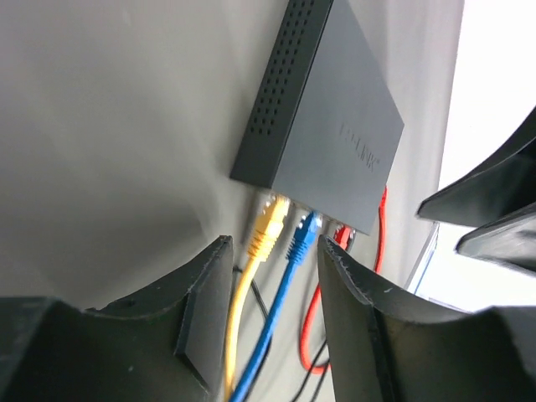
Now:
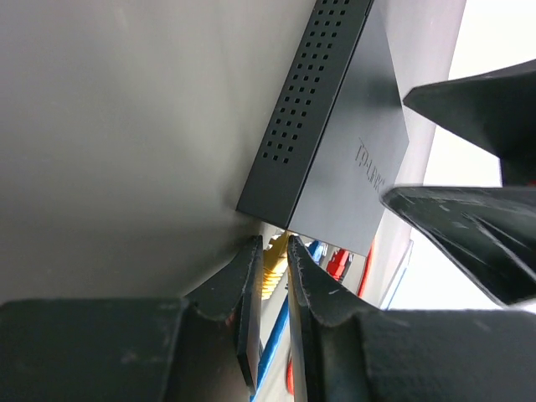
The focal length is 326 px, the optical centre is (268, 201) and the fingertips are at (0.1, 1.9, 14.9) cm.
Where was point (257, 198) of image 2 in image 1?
[247, 165]
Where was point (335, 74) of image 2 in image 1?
[307, 55]
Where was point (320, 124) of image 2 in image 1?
[295, 98]
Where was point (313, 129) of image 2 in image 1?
[290, 104]
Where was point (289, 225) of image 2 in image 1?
[273, 185]
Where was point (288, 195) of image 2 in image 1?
[271, 160]
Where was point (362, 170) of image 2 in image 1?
[349, 146]
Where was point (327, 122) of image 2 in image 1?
[301, 96]
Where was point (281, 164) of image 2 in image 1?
[265, 135]
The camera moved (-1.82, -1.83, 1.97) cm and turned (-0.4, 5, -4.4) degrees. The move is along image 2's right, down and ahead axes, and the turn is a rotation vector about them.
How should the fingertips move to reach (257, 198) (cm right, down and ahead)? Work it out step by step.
Match in image 1: (247, 165)
Lens distortion: small
Corrected for the turn = (247, 165) rotated by (0.4, -5, 4.4) degrees = (221, 160)
Disparity in y = 160 − 198 = -38 px
Pixels from centre = 160 − 201 = -41 px
Depth = (focal length × move down − pixels from centre × move ahead) ÷ disparity = (326 × (-1.83) − (-41) × 1.97) ÷ (-38) = (-596.58 − (-80.77)) ÷ (-38) = -515.81 ÷ (-38) = 13.6 cm
Right of the camera = (x − centre x) × depth ÷ focal length = (257 − 268) × 13.6 ÷ 326 = -0.5 cm
Down from the camera = (y − centre y) × depth ÷ focal length = (198 − 201) × 13.6 ÷ 326 = -0.1 cm
From the fingertips = (right, down, depth) − fingertips = (-0.5, -0.1, 13.6) − (0.1, 1.9, 14.9) = (-0.6, -2.0, -1.3) cm
Would closing now pinch that exact spot? no
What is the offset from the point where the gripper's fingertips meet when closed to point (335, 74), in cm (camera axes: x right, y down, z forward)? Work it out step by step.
Match in image 1: (307, 55)
Lens distortion: small
Corrected for the turn = (307, 55) rotated by (0.4, -5, 4.4) degrees = (290, 56)
Disparity in x = 290 − 335 = -45 px
Pixels from centre = 290 − 268 = 22 px
Depth = (focal length × move right − pixels from centre × move ahead) ÷ disparity = (326 × (-1.82) − 22 × 1.97) ÷ (-45) = (-593.32 − 43.34) ÷ (-45) = -636.66 ÷ (-45) = 14.1 cm
Right of the camera = (x − centre x) × depth ÷ focal length = (335 − 268) × 14.1 ÷ 326 = 2.9 cm
Down from the camera = (y − centre y) × depth ÷ focal length = (74 − 201) × 14.1 ÷ 326 = -5.5 cm
From the fingertips = (right, down, depth) − fingertips = (2.9, -5.5, 14.1) − (0.1, 1.9, 14.9) = (2.8, -7.4, -0.8) cm
Would closing now pinch that exact spot? no
